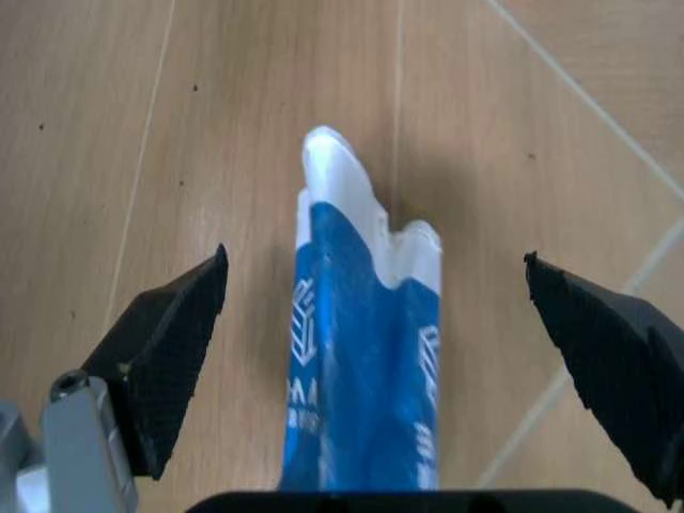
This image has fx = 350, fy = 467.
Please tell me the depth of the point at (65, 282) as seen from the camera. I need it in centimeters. approx. 21.0 cm
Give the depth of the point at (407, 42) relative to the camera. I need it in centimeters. approx. 21.8 cm
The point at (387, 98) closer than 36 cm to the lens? yes
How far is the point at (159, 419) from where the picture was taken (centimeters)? approx. 7.7 cm
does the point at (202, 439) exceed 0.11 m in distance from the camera yes
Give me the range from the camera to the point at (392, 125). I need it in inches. approx. 8.2 in
